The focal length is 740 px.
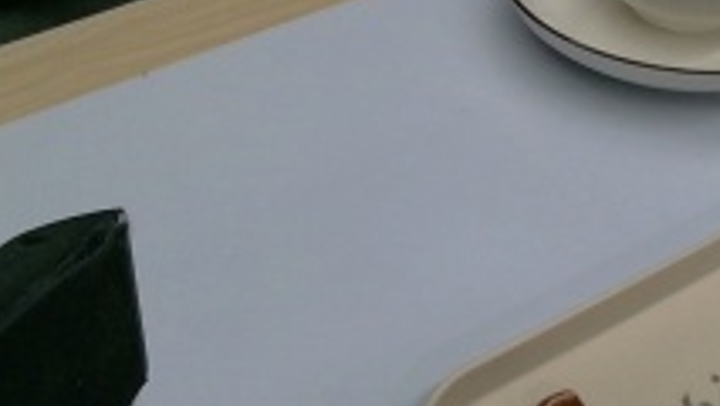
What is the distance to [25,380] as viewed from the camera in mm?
73

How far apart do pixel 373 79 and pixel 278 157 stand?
6.4 cm

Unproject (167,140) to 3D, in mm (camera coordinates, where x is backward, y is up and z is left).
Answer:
(-346, 28, 86)

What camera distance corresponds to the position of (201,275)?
291 millimetres

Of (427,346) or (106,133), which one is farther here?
(106,133)

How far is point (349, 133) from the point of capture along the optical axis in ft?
1.095

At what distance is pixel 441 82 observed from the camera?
35.0 centimetres

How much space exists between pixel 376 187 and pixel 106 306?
0.739 feet

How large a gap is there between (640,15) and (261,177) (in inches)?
7.40

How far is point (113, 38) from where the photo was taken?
44.5 centimetres

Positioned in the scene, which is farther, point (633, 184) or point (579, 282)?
point (633, 184)

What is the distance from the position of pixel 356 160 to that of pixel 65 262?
0.796 ft

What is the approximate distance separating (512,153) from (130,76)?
0.726 ft

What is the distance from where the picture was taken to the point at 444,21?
381 millimetres

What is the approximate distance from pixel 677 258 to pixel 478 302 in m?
0.073

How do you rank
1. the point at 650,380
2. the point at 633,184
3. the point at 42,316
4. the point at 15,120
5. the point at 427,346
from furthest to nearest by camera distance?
the point at 15,120, the point at 633,184, the point at 427,346, the point at 650,380, the point at 42,316

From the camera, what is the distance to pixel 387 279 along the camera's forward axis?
278 mm

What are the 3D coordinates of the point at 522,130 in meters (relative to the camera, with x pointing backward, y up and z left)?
(-0.322, 0.032, -0.073)

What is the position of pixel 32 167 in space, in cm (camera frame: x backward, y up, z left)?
(-34.6, 1.5, 14.4)

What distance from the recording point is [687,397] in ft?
0.744

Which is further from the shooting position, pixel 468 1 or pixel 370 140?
pixel 468 1

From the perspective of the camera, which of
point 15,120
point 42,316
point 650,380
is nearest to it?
point 42,316

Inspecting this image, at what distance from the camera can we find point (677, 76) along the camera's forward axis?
288 millimetres
